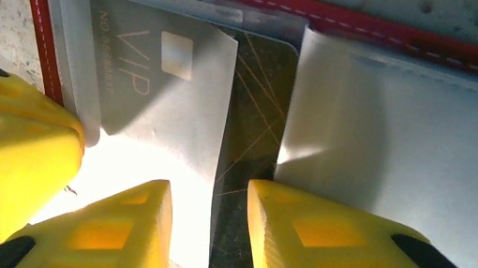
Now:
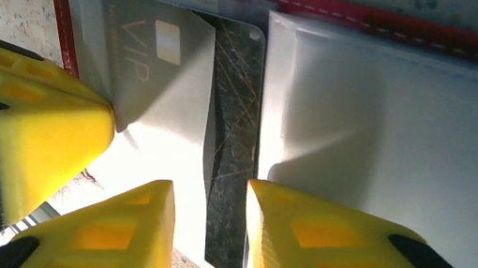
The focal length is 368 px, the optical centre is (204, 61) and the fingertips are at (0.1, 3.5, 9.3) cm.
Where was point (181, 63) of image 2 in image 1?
[192, 77]
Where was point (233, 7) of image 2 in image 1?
[261, 22]
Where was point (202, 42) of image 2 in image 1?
[221, 57]
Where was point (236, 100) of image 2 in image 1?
[258, 118]
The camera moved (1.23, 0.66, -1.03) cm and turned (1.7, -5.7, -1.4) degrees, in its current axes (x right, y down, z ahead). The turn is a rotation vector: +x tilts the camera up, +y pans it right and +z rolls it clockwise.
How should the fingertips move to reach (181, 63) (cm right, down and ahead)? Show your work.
In image 1: (192, 77)
Lens distortion: small
Without the rotation = (192, 77) rotated by (-1.7, 5.7, 1.4) degrees = (228, 88)
Shift in x = 228 − 181 = 47 px
Pixels from centre = 228 − 204 = 24 px
Depth = (focal length × move right − pixels from centre × move ahead) / shift = (368 × 1.23 − 24 × (-1.03)) / 47 = (452.64 − (-24.72)) / 47 = 477.36 / 47 = 10.2 cm
Right of the camera = (x − centre x) × depth / focal length = (181 − 204) × 10.2 / 368 = -0.6 cm
Down from the camera = (y − centre y) × depth / focal length = (63 − 61) × 10.2 / 368 = 0.1 cm
From the fingertips = (right, down, depth) − fingertips = (-0.6, 0.1, 10.2) − (0.1, 3.5, 9.3) = (-0.7, -3.4, 0.9) cm
Between the fingers? no
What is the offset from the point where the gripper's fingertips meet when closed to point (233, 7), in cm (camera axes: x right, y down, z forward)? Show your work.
In image 1: (261, 22)
Lens distortion: small
Without the rotation = (261, 22) rotated by (-1.7, 5.7, 1.4) degrees = (300, 34)
Shift in x = 300 − 233 = 67 px
Pixels from centre = 300 − 204 = 96 px
Depth = (focal length × move right − pixels from centre × move ahead) / shift = (368 × 1.23 − 96 × (-1.03)) / 67 = (452.64 − (-98.88)) / 67 = 551.52 / 67 = 8.2 cm
Right of the camera = (x − centre x) × depth / focal length = (233 − 204) × 8.2 / 368 = 0.6 cm
Down from the camera = (y − centre y) × depth / focal length = (7 − 61) × 8.2 / 368 = -1.2 cm
From the fingertips = (right, down, depth) − fingertips = (0.6, -1.2, 8.2) − (0.1, 3.5, 9.3) = (0.5, -4.7, -1.1) cm
Between the fingers? no
